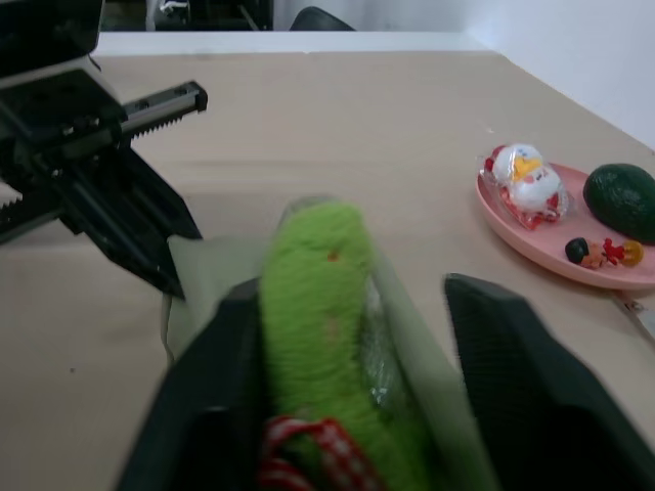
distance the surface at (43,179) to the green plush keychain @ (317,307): 13.8 centimetres
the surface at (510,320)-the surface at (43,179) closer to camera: the surface at (510,320)
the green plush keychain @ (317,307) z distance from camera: 8.1 centimetres
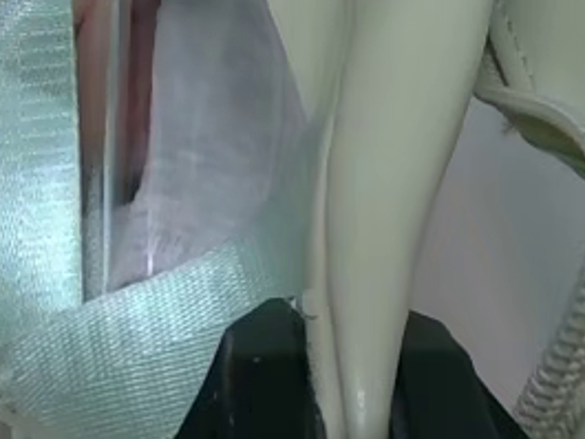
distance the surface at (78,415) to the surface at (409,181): 5.7 centimetres
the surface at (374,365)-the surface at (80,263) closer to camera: the surface at (374,365)
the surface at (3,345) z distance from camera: 13.0 centimetres
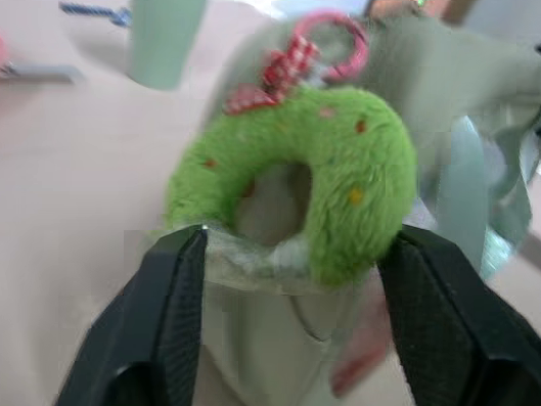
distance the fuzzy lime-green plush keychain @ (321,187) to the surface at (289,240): 1.7 centimetres
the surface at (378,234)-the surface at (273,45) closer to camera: the surface at (378,234)
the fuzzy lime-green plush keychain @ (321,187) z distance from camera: 9.4 centimetres
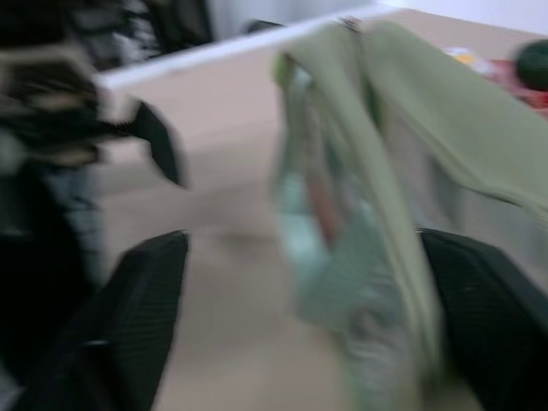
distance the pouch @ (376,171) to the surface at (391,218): 1.7 centimetres
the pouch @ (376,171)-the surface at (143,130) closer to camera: the pouch @ (376,171)
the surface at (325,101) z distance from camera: 11.3 centimetres
